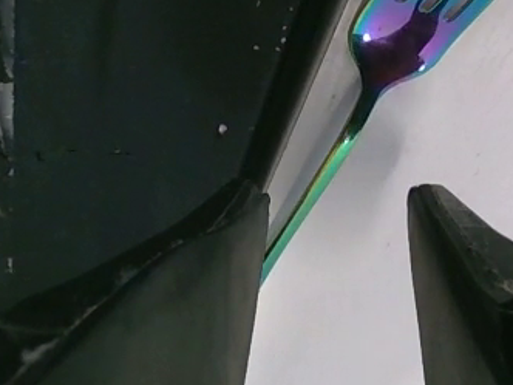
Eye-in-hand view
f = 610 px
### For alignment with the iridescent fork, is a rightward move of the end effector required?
yes

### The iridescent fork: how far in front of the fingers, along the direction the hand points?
about 2.4 cm

